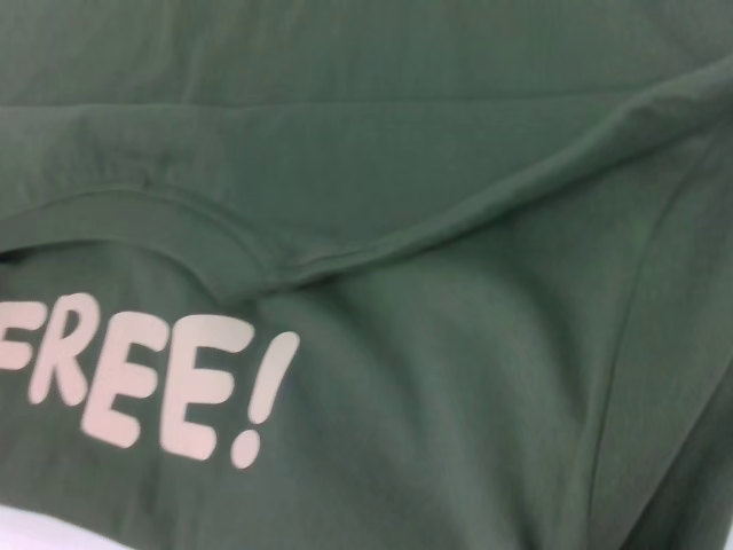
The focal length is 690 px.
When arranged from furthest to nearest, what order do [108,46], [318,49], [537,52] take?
[108,46]
[318,49]
[537,52]

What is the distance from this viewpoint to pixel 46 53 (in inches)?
15.49

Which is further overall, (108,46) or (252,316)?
(108,46)

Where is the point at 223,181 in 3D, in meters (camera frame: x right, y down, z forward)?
(-0.065, -0.042, 0.303)

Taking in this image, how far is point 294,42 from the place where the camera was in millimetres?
309

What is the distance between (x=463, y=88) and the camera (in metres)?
0.266

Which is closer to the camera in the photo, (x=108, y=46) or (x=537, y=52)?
(x=537, y=52)

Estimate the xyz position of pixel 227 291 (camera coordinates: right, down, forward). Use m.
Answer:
(-0.060, 0.006, 0.284)

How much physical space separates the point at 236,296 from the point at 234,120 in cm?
8.2

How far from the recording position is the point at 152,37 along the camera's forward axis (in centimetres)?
35.7

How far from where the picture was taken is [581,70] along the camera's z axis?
0.247 meters

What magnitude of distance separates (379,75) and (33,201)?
19.5 cm

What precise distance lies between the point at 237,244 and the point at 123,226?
69mm

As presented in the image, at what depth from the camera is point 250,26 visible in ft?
1.068

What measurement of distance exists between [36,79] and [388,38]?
0.220 meters

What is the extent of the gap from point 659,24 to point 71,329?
0.272m

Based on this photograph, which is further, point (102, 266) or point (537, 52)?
point (102, 266)

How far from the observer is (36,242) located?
34.8 cm

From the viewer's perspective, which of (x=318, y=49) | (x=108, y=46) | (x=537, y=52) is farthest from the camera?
(x=108, y=46)

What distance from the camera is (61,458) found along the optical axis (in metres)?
0.303

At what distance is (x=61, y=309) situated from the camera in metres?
0.327

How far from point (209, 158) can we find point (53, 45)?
15.6cm

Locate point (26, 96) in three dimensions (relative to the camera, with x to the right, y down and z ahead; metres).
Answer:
(-0.191, -0.100, 0.388)
